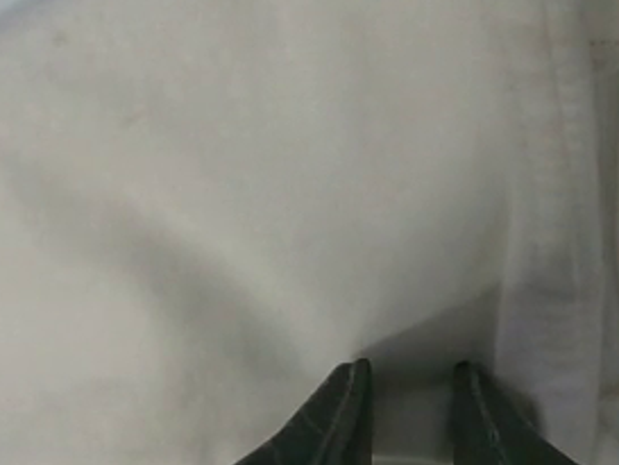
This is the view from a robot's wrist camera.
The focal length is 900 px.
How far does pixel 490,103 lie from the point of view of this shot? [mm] Approximately 126 mm
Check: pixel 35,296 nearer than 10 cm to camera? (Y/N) N
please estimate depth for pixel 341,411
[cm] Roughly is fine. Approximately 12 cm
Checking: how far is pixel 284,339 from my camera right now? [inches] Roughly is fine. Approximately 6 in
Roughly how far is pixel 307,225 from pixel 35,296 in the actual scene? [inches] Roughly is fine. Approximately 2 in
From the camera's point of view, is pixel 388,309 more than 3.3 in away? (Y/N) Y
